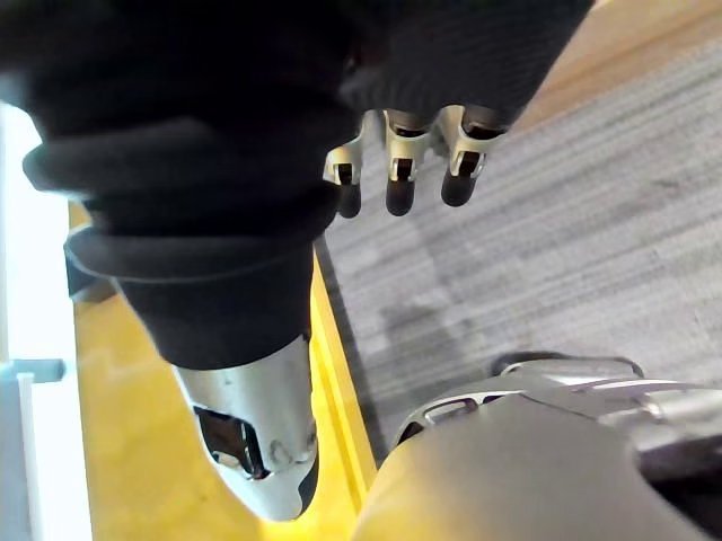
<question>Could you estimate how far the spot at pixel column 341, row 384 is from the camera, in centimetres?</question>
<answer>43.6 cm</answer>
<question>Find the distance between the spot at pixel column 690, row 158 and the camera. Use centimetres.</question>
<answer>50.0 cm</answer>
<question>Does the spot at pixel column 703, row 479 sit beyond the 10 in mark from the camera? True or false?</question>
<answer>false</answer>
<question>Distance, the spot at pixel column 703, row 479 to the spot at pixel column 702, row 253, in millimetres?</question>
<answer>485 mm</answer>
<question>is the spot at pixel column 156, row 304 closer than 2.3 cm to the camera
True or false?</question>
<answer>false</answer>
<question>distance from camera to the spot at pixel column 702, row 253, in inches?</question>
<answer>18.8 in</answer>
